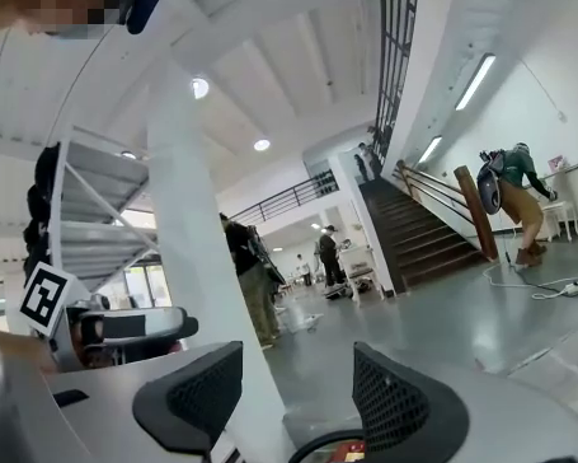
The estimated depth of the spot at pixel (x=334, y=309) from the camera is two hundred forty-seven centimetres.
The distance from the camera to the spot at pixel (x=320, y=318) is two hundred twenty-nine centimetres.
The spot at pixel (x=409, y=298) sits one hundred eighty centimetres from the camera.
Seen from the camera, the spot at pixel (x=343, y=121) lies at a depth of six hundred twenty-three centimetres.
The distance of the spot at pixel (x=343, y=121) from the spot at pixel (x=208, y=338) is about seven hundred thirty-nine centimetres.
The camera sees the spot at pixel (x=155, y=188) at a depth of eighty-three centimetres.
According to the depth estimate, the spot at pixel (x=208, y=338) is sixty-six centimetres from the camera.
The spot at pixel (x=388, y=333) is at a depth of one hundred twenty-seven centimetres.
